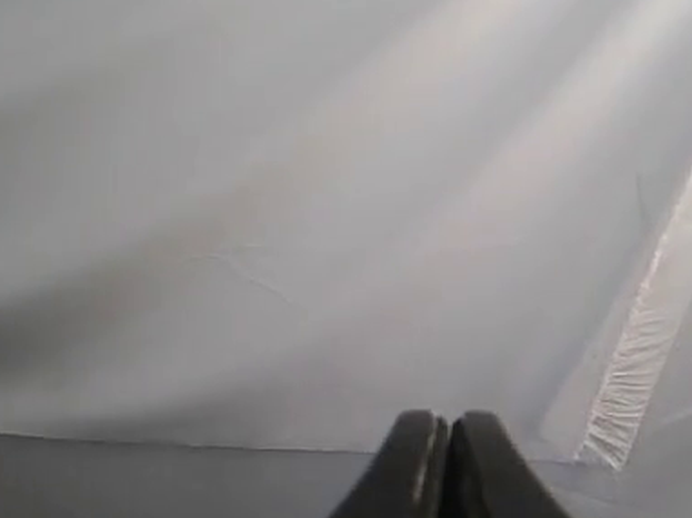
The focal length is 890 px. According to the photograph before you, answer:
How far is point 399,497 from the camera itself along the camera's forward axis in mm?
92

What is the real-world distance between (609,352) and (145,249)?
1.533ft

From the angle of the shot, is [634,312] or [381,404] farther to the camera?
[381,404]

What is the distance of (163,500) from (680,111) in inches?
28.28

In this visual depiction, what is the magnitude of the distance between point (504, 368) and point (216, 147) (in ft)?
1.15

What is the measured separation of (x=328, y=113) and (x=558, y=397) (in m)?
0.35

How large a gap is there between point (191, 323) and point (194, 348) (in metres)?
0.03

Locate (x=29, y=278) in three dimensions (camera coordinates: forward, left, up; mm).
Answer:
(961, 322, -20)

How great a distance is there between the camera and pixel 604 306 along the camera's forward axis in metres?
0.82

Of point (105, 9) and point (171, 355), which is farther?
point (171, 355)

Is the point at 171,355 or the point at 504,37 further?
the point at 171,355

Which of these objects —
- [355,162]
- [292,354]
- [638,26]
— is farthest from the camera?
[292,354]

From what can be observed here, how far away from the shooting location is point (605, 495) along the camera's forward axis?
2.939 feet

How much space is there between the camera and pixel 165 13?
0.80 m

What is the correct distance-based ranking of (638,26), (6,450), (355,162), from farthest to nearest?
(6,450)
(355,162)
(638,26)

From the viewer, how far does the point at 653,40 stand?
72.8cm

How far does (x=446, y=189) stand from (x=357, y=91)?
0.390ft

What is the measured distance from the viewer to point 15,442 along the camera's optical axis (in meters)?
1.11

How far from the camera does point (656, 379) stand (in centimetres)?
82.3

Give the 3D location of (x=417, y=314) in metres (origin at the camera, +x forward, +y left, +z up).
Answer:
(0.885, -0.071, -0.055)

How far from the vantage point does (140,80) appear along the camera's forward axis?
2.722 feet

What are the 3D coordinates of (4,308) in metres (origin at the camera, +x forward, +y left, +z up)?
(0.986, 0.356, -0.053)

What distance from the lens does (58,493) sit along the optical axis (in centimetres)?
110.6
